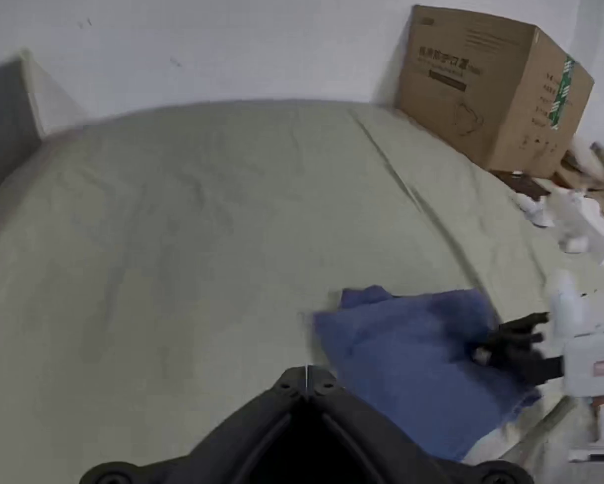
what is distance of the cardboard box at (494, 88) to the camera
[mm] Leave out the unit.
656
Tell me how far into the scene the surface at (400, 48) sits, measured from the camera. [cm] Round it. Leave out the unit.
100
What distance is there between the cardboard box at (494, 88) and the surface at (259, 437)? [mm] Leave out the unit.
997
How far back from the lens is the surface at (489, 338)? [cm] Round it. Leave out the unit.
27
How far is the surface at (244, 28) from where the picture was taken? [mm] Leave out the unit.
815
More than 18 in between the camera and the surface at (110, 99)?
Yes.
